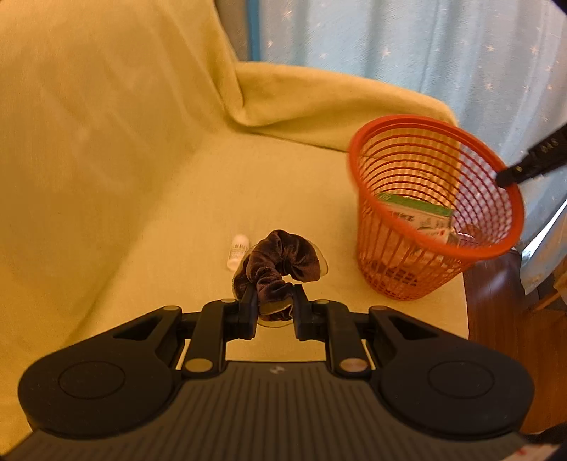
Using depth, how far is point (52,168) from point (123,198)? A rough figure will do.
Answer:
140 mm.
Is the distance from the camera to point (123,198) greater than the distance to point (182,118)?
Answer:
No.
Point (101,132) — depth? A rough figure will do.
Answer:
261 mm.
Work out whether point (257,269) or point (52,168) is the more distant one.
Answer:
Point (52,168).
